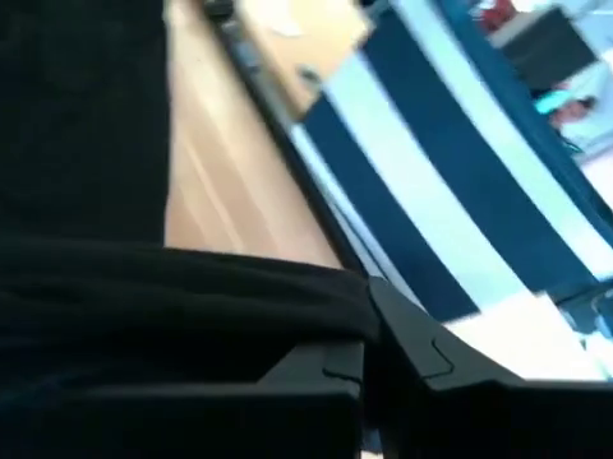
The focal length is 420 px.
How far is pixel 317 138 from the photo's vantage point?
0.55m

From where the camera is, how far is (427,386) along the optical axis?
6.0cm

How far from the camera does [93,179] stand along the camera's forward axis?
0.36 metres

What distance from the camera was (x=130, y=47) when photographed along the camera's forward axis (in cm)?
46.5

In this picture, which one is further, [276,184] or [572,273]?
[276,184]

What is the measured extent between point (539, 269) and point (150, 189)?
0.41 m

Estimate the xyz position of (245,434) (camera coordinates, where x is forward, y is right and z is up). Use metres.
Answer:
(0.035, -0.005, -0.017)

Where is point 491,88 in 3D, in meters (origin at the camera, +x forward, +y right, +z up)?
(0.398, 0.182, 0.139)

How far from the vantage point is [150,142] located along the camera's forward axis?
42.4 cm

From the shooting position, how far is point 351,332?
2.81 inches

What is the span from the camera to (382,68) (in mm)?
466

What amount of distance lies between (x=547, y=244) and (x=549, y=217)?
31 mm

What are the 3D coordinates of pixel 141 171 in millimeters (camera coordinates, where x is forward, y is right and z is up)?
(399, -156, 55)

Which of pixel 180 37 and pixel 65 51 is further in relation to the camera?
pixel 180 37

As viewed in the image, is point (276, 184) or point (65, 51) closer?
point (65, 51)

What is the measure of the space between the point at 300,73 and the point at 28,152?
0.48 meters

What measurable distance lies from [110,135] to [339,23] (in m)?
0.80

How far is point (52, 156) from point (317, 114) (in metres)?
0.30

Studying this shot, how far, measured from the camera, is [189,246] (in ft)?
1.31

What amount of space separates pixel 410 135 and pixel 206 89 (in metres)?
0.27

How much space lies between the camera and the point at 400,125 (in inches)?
18.53
